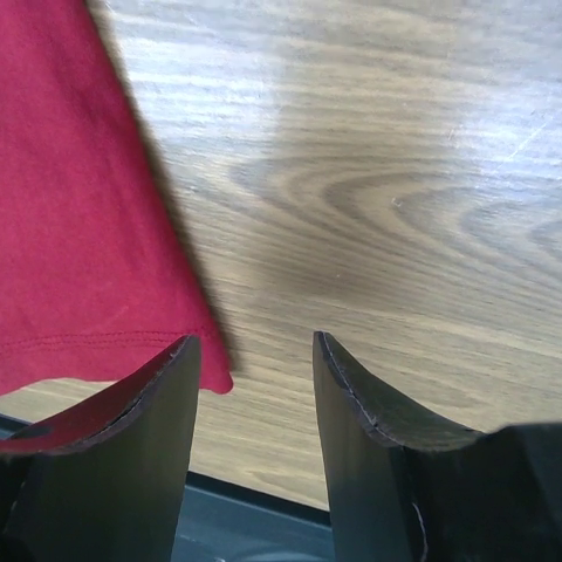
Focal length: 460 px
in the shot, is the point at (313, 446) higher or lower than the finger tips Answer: Lower
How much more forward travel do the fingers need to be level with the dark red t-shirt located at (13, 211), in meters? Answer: 0.046 m
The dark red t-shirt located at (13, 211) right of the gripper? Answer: No
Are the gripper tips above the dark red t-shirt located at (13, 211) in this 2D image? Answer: No
